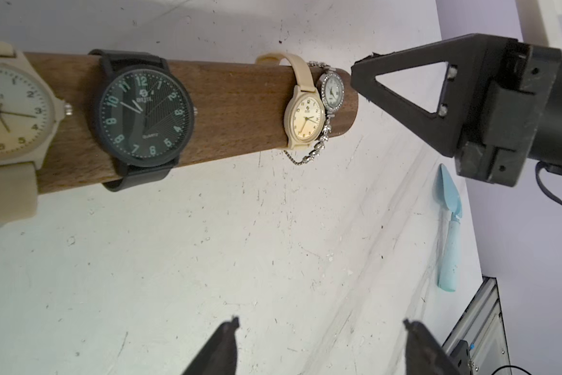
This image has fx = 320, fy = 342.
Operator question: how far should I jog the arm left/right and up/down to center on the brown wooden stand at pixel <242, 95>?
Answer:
left 4.6 cm / up 3.5 cm
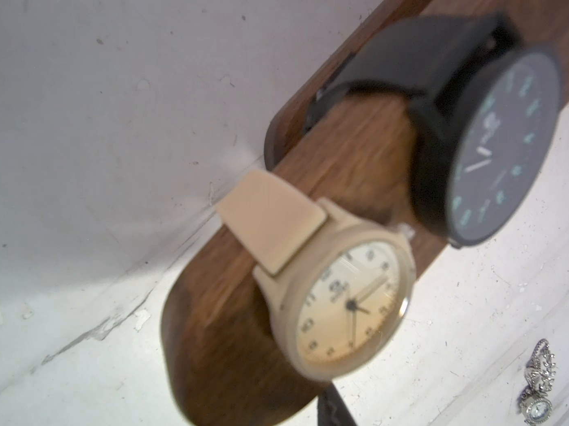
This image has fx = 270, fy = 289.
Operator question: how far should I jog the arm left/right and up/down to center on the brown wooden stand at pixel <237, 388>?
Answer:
left 0.9 cm / up 3.6 cm
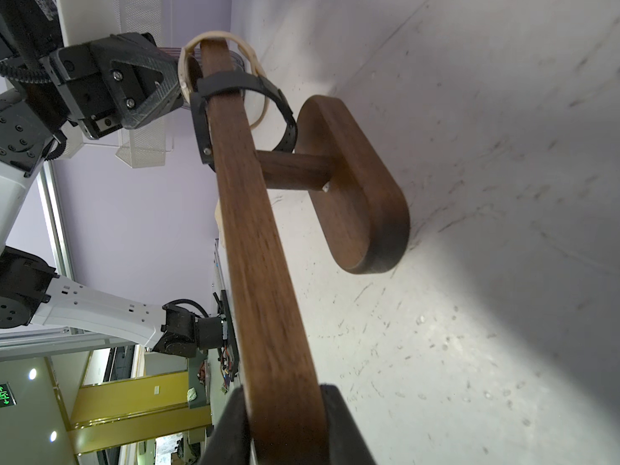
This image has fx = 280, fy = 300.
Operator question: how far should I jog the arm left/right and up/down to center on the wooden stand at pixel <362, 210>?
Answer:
right 3.7 cm / up 3.9 cm
